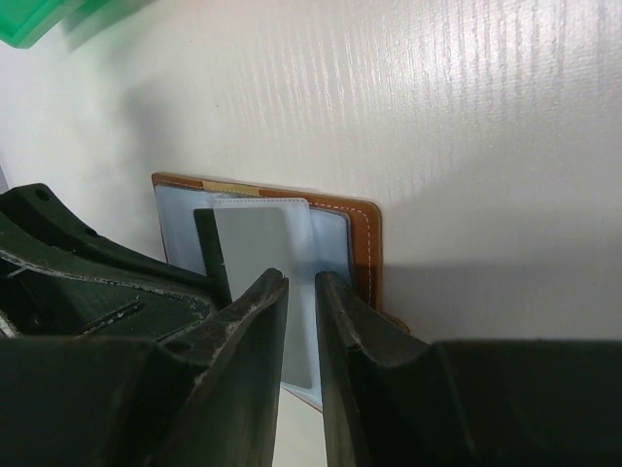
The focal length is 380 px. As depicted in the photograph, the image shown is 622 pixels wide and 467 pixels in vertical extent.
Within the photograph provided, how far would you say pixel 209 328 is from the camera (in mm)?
85

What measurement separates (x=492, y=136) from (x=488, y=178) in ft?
0.037

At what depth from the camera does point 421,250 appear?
0.125 meters

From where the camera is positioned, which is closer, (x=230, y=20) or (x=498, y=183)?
(x=498, y=183)

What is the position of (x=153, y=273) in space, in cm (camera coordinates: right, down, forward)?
(-7.8, 2.2, 19.0)

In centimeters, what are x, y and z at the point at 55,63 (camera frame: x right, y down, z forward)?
(-19.5, -12.9, 29.1)

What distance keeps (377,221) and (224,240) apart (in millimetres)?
85

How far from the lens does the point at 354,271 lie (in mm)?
143

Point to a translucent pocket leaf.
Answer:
[261,233]

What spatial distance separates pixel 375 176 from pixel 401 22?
46mm

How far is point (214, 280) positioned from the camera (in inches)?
7.92

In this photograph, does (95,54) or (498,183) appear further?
(95,54)

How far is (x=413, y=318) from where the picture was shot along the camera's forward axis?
0.134m

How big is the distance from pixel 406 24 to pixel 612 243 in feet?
0.255

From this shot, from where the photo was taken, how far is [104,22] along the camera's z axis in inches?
8.76

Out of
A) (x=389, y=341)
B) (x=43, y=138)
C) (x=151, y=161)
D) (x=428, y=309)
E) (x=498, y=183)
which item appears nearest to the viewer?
(x=389, y=341)

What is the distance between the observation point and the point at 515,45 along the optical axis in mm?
91

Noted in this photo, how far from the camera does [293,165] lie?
15.2cm
